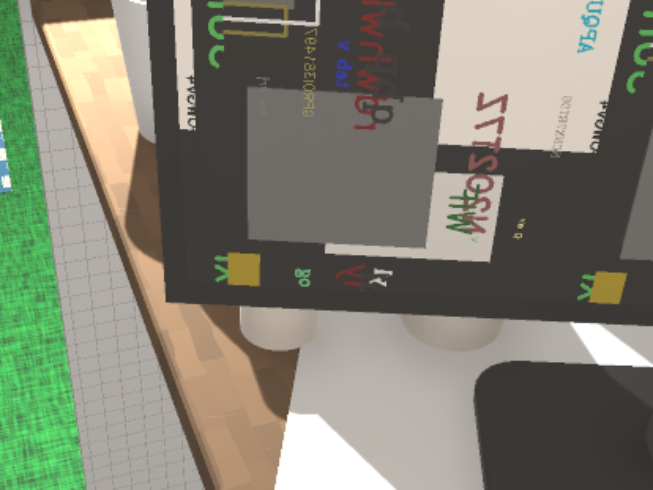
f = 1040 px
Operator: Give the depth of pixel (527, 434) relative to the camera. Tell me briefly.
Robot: Roughly 19.8 inches.
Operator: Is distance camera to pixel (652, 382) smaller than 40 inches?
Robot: yes
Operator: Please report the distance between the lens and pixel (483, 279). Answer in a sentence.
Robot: The camera is 16.1 inches from pixel (483, 279).
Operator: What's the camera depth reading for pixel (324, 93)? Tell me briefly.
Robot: 14.4 inches.
